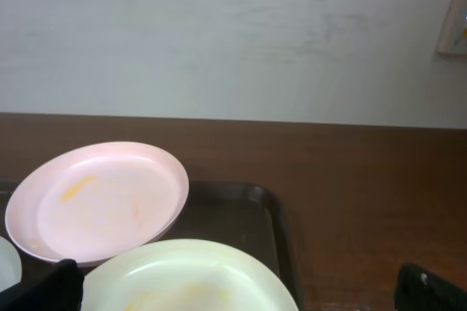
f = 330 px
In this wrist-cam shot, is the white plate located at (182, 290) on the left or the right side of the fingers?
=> Going by the photo, left.
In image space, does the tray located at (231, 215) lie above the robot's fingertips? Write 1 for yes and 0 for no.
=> 1.
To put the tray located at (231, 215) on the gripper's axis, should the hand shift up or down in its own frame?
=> It's down in the gripper's frame.
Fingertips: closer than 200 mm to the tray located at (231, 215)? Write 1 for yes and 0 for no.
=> 0
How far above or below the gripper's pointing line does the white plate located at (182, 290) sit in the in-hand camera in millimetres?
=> 153 mm down in the wrist view.
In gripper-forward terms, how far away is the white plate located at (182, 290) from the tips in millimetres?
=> Close to 140 mm.
